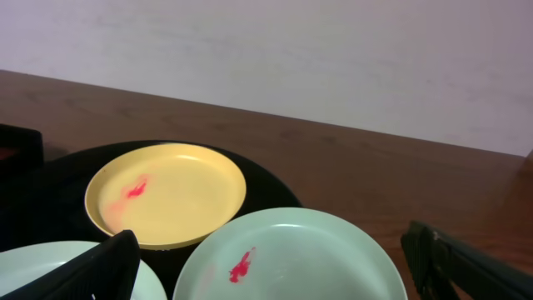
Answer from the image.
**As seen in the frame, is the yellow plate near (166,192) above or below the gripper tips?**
above

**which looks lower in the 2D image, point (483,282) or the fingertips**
point (483,282)

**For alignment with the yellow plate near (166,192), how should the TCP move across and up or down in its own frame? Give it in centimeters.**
left 12.5 centimetres, down 12.1 centimetres

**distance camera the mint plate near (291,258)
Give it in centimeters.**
27.6 centimetres

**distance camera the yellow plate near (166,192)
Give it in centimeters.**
34.3 centimetres

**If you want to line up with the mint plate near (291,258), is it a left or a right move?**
right

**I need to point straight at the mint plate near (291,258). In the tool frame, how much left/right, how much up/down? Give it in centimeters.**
right 2.7 centimetres, down 14.5 centimetres

